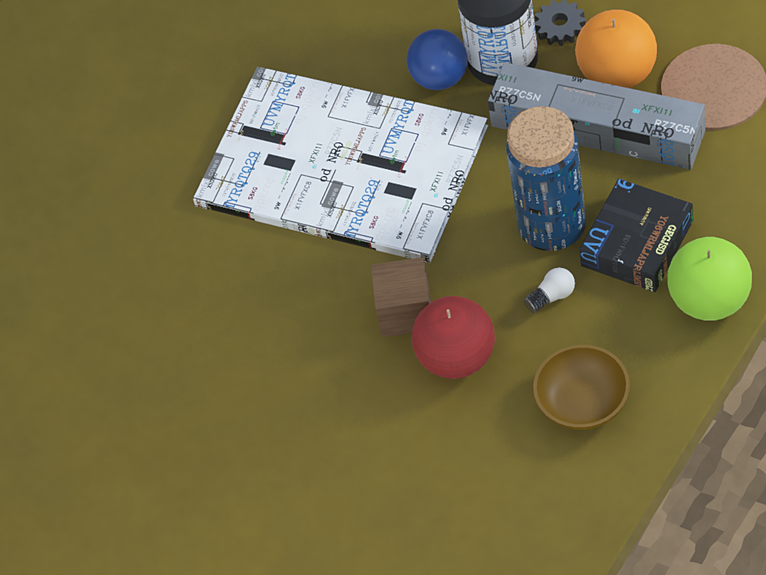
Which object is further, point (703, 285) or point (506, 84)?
point (506, 84)

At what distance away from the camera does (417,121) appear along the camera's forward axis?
237.8cm

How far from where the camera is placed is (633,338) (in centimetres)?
223.4

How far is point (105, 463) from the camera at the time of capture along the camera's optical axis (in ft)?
7.32

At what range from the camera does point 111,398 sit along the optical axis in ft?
7.44

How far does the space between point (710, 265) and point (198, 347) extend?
45.9 centimetres

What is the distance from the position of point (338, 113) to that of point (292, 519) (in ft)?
1.38

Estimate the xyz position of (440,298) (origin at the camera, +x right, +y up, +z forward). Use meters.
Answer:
(0.049, -0.009, 2.217)

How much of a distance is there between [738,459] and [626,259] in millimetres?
1034

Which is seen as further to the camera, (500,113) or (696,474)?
(696,474)

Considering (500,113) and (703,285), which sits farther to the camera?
(500,113)

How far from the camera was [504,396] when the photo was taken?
2.22 metres

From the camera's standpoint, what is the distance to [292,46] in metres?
2.46

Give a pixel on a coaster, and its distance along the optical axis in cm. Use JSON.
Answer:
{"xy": [717, 83], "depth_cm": 236.8}

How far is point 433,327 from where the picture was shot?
7.187 feet

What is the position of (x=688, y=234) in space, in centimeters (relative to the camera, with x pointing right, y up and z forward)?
(27.2, 4.7, 228.6)

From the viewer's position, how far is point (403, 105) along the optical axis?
2.39 metres

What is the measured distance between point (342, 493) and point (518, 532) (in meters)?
0.16
